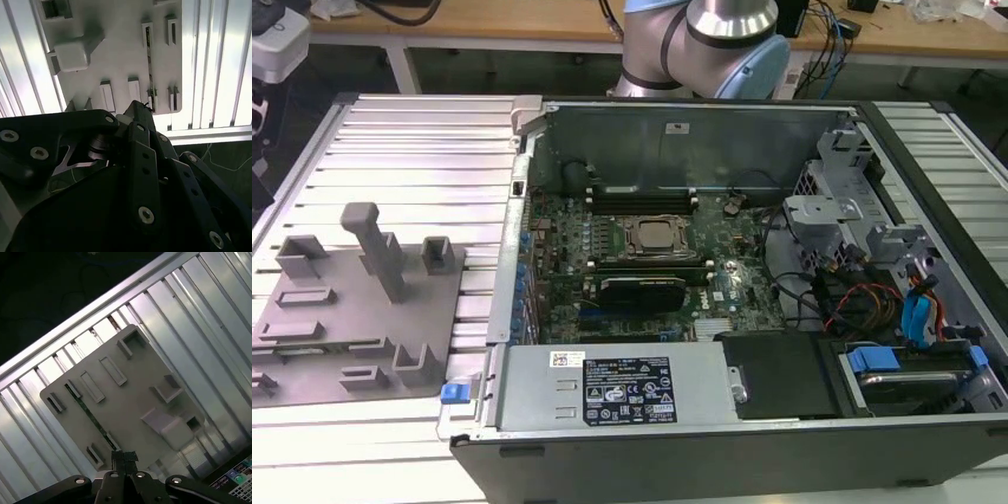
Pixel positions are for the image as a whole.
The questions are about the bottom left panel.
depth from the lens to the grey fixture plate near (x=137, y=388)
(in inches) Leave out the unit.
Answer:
14.3
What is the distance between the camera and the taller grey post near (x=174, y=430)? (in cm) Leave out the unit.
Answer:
22.8
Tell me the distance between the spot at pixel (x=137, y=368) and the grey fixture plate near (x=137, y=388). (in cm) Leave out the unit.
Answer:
3.5
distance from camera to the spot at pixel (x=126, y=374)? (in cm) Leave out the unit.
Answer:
36.2
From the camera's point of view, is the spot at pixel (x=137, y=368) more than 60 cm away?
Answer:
no
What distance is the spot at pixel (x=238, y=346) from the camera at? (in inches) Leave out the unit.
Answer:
15.4
